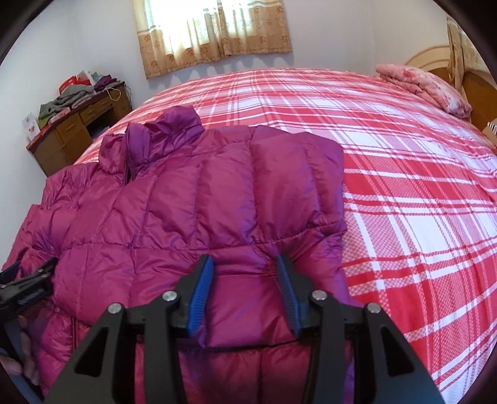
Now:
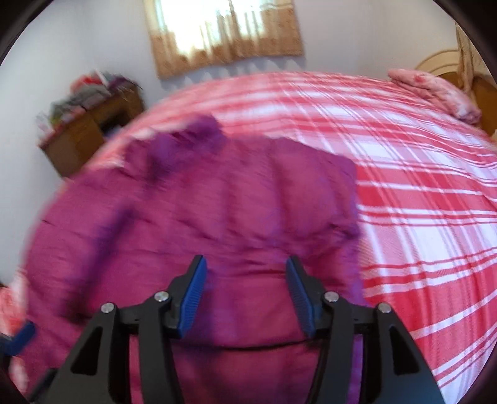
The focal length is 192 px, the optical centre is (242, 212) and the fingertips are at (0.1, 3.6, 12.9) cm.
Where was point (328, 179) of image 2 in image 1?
[310, 168]
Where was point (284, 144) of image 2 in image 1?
[264, 133]
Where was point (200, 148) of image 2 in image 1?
[177, 141]
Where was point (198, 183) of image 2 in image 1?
[172, 172]
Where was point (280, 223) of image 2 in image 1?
[255, 217]
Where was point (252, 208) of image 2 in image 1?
[226, 198]
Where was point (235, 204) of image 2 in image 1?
[208, 194]
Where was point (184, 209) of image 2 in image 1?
[156, 200]
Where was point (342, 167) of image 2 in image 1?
[327, 154]
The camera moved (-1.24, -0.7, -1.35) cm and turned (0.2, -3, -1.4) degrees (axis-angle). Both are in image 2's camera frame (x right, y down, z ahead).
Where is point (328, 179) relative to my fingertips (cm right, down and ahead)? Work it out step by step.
Same point in image 1: (310, 168)
Lens distortion: small
Corrected for the turn = (310, 168) rotated by (-0.2, 3, 1.4) degrees = (323, 170)
Parallax in y = 170 - 179 = -9 px, too small to triangulate
Estimated depth ≈ 14.4 cm
Right of the camera ≈ 7.1 cm
Down from the camera ≈ -2.7 cm
From the fingertips = (right, down, depth) - fingertips = (7.1, -2.7, 14.4) - (0.1, 3.6, 12.9) = (7.0, -6.3, 1.5) cm
Between the fingers? no
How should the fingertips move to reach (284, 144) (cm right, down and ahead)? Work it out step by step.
Same point in image 1: (264, 133)
Lens distortion: too large to triangulate
Estimated depth ≈ 21.1 cm
Right of the camera ≈ 5.0 cm
Down from the camera ≈ -7.9 cm
From the fingertips = (right, down, depth) - fingertips = (5.0, -7.9, 21.1) - (0.1, 3.6, 12.9) = (4.9, -11.5, 8.2) cm
Between the fingers? no
